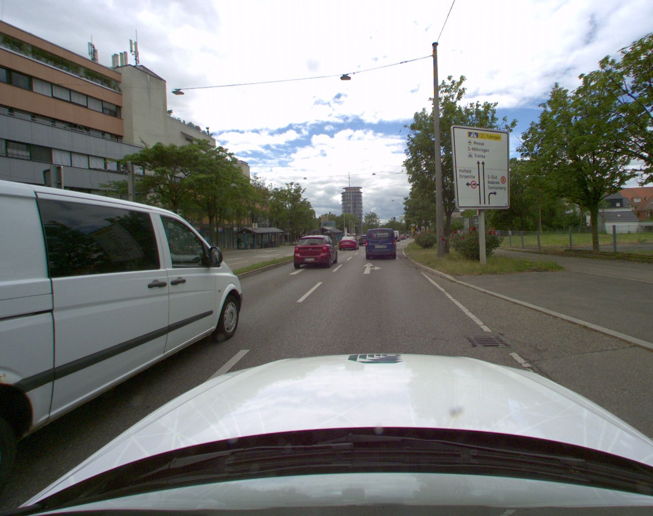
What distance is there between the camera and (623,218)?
207 ft

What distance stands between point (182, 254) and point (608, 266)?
12.0 metres

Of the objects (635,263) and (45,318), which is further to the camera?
(635,263)

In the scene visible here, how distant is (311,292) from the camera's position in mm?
8763

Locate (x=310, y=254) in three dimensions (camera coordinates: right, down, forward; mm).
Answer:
(-612, -164, 14443)

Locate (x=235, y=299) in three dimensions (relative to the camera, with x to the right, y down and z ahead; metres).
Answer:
(-1.37, 0.62, 5.33)

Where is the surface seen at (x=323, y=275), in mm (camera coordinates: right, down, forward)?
(-52, 626, 12133)

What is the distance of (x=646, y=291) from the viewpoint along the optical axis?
581cm

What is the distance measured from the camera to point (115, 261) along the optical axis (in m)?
3.17

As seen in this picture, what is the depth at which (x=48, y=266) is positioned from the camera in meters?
2.38

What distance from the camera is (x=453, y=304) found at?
6687 mm

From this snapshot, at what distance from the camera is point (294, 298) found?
7933 millimetres

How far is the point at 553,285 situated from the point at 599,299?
5.24 ft

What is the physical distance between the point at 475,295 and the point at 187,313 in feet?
19.9

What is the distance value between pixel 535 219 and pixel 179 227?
86675 millimetres

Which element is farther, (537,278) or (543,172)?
(543,172)

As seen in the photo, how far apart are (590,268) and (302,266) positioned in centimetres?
1159

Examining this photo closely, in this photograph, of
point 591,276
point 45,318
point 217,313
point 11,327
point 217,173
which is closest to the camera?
point 11,327

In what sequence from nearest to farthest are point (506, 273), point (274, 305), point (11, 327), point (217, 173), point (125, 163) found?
point (11, 327) < point (274, 305) < point (506, 273) < point (125, 163) < point (217, 173)

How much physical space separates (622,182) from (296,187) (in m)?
65.1

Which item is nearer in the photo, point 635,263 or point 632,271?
point 632,271

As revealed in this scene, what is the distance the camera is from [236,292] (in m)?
5.28

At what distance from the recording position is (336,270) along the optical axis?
1359 cm
